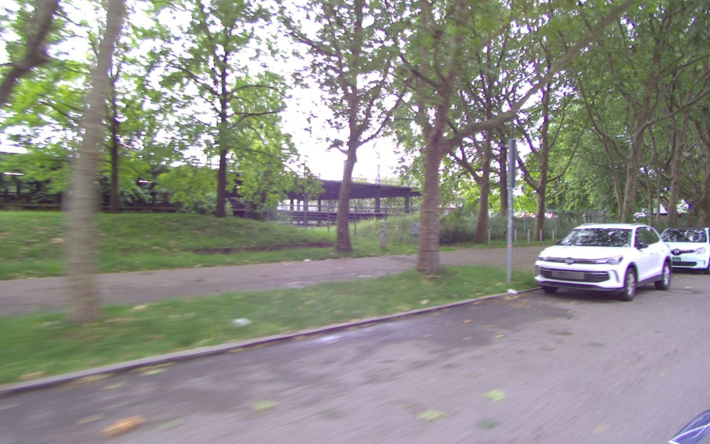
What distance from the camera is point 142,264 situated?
38.3ft

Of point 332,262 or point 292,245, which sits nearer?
point 332,262

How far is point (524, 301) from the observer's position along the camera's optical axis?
9.24m

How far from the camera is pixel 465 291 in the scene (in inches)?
386

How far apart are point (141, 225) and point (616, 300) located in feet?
51.3

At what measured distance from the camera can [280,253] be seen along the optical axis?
15.4 meters

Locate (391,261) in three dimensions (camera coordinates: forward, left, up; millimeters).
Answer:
(15582, -1234, -1308)

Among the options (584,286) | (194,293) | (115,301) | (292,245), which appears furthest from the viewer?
(292,245)

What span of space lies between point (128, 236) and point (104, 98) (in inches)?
448

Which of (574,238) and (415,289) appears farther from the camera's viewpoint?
(574,238)

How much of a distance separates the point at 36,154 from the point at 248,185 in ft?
42.4

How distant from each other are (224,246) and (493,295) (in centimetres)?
1021

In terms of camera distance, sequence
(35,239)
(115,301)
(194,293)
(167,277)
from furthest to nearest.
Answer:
1. (35,239)
2. (167,277)
3. (194,293)
4. (115,301)

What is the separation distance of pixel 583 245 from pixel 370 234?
16.7 m

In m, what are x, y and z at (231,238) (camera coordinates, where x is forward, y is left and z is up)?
(17.36, 4.94, -0.65)

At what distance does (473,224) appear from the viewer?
2662 centimetres

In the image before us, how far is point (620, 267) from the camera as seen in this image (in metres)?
9.47

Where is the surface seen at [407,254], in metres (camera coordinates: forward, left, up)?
(17.72, -2.02, -1.23)

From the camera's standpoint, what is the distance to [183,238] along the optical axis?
16082 millimetres

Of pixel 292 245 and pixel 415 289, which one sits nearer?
pixel 415 289

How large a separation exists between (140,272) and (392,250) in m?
10.5

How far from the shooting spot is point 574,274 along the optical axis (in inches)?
387

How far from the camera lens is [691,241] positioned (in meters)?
15.8
